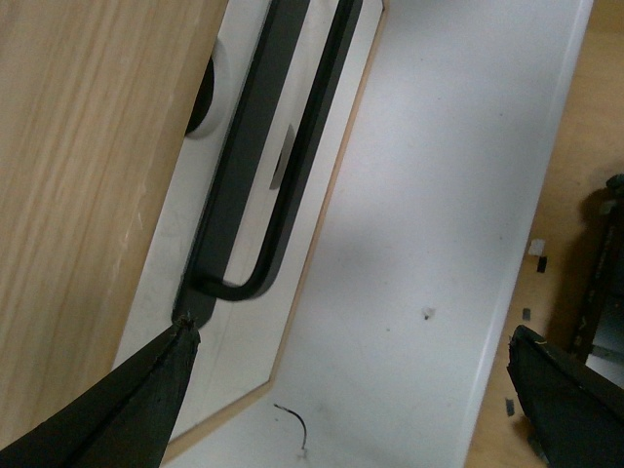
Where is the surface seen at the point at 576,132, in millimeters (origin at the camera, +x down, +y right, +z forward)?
(-265, 653, 950)

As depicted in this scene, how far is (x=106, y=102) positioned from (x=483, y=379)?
295 mm

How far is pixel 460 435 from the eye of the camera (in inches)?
11.33

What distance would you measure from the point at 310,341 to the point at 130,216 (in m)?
0.221

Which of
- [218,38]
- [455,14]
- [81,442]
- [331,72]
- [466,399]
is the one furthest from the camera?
[455,14]

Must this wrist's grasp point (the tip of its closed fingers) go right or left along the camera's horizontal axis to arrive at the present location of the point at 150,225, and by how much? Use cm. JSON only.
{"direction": "left", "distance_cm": 6.7}

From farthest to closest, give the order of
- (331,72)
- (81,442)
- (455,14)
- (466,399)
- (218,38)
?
1. (455,14)
2. (466,399)
3. (331,72)
4. (218,38)
5. (81,442)

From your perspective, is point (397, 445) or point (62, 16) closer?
point (62, 16)

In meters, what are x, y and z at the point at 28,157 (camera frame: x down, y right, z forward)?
(-0.033, -0.112, 0.153)

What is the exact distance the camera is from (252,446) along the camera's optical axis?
1.090ft

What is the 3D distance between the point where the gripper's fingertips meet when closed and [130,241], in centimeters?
8.3

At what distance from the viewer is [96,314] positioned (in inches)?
5.35

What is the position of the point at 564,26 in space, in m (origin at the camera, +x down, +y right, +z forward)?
(-0.164, 0.194, 0.297)

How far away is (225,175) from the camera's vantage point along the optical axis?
173 mm

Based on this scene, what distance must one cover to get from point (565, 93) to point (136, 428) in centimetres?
35.0

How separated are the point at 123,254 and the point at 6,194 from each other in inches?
2.50

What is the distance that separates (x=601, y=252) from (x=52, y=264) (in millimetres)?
1037

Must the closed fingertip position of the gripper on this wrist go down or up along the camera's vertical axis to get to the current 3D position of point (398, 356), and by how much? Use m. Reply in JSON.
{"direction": "down", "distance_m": 0.070}

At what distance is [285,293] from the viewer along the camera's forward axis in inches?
11.91

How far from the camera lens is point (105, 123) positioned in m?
0.144

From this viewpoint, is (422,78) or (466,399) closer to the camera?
(466,399)

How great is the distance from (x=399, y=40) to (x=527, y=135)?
0.437 ft

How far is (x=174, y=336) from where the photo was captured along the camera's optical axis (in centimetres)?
8.9

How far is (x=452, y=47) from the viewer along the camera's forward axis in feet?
1.045

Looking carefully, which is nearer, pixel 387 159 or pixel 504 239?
pixel 504 239

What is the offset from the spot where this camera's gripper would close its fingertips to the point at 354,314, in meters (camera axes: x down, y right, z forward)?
(0.040, 0.026, 0.216)

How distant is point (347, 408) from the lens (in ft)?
1.027
